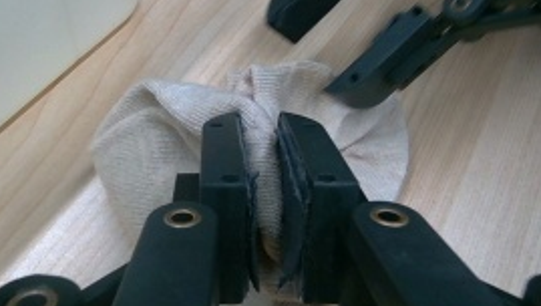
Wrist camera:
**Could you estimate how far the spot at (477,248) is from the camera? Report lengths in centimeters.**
around 16.6cm

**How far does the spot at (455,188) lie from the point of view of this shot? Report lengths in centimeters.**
around 17.8cm

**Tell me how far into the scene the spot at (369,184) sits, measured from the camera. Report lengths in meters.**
around 0.162m

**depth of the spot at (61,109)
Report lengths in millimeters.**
around 170mm

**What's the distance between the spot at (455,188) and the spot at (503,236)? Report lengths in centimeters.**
around 2.4cm

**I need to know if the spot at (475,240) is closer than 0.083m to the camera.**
no

